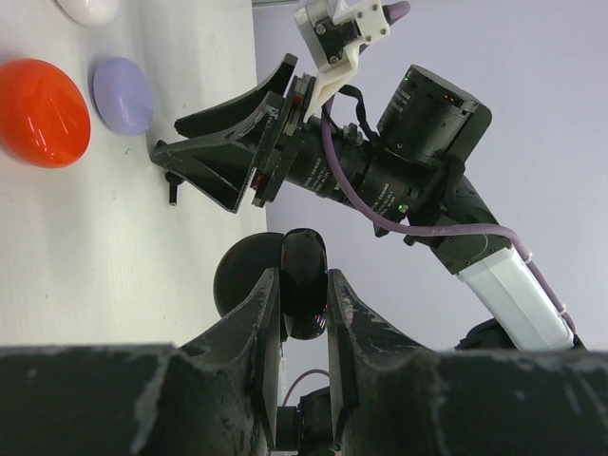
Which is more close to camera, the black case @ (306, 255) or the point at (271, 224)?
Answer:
the black case @ (306, 255)
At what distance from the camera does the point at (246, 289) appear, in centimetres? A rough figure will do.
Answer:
about 16 centimetres
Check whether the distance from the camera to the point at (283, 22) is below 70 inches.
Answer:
yes
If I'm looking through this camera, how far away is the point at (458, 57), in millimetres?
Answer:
about 766 millimetres
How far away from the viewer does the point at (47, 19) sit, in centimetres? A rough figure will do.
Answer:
about 19 centimetres
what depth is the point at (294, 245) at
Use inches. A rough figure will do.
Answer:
about 6 inches
